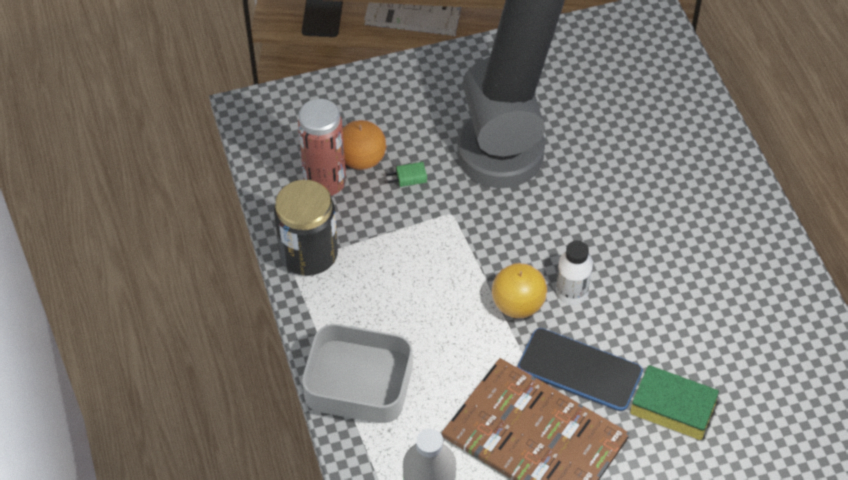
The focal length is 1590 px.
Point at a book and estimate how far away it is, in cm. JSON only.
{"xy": [533, 429], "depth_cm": 202.0}
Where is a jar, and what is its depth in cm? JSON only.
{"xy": [306, 227], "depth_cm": 208.0}
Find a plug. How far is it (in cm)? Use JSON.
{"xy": [409, 174], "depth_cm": 225.1}
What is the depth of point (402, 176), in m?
2.249
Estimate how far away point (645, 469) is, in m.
2.000
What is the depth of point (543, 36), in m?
2.051
